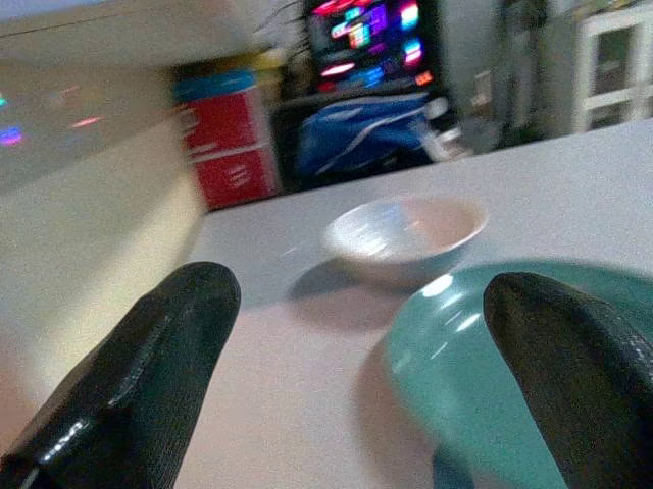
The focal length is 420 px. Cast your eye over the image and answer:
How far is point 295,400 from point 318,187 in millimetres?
636

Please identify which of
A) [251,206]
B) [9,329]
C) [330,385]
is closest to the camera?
[9,329]

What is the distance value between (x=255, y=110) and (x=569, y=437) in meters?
0.815

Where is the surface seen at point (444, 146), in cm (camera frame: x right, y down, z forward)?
(24.6, -21.1, 87.6)

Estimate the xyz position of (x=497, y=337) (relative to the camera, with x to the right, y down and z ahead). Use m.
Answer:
(0.041, 0.022, 0.099)

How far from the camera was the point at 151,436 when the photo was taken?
64 mm

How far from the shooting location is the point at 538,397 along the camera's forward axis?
0.083 metres

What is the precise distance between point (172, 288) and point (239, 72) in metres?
0.812

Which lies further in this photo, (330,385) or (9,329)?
(330,385)

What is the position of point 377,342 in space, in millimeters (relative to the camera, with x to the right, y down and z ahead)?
(42, 84, 356)

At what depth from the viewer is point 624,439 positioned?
6.0cm

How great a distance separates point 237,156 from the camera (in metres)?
0.824

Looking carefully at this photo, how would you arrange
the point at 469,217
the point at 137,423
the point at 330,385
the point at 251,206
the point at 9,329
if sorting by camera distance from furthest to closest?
the point at 251,206 > the point at 469,217 > the point at 330,385 > the point at 9,329 > the point at 137,423

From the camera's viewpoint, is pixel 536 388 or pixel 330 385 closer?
pixel 536 388

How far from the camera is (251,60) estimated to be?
88.0cm

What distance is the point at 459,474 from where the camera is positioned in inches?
9.26

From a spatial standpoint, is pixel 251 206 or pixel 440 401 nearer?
pixel 440 401

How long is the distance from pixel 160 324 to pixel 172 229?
584mm

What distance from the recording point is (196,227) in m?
0.742

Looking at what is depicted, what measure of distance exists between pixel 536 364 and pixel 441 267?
29.8 cm

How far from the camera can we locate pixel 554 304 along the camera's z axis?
0.253 ft

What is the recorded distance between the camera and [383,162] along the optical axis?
2.963 ft

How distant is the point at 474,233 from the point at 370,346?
0.139 meters
